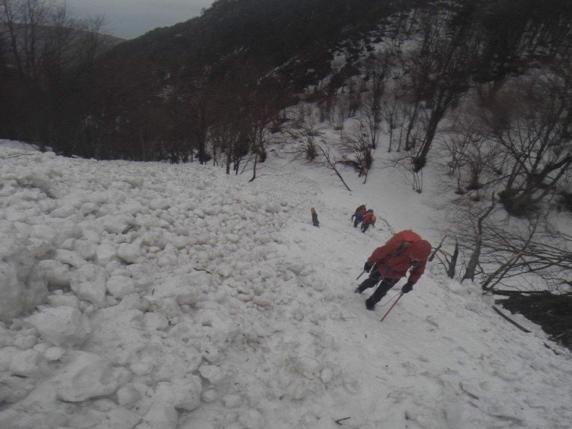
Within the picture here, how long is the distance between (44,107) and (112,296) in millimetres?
16676

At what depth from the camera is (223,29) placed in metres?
49.5

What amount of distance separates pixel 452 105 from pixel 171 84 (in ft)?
81.5

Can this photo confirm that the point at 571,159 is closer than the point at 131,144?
Yes

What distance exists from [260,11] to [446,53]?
42346 mm

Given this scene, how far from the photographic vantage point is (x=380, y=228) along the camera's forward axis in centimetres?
1485

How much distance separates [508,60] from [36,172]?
113 feet

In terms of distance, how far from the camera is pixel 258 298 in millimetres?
4079

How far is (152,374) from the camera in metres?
2.59

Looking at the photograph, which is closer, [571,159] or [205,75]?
[571,159]

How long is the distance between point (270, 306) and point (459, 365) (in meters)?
2.57

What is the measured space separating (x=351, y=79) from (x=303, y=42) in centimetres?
1360

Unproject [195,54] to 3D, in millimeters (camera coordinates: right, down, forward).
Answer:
(-12309, -21957, 41335)

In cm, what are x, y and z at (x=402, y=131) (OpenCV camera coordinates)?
(1019, -723, 2585)

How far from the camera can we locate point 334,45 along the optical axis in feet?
130

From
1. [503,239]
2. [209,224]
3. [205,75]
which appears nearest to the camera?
[209,224]

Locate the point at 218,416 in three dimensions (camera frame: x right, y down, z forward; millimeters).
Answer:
(-573, 1722, 2572)

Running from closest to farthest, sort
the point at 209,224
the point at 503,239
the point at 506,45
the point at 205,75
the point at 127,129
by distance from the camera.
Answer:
the point at 209,224 → the point at 503,239 → the point at 127,129 → the point at 506,45 → the point at 205,75

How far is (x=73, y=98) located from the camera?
1611 cm

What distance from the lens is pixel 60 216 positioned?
413 cm

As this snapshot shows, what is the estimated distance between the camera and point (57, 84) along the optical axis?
15.4 metres

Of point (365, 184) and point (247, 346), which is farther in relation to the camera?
point (365, 184)

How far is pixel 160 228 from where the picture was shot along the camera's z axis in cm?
475
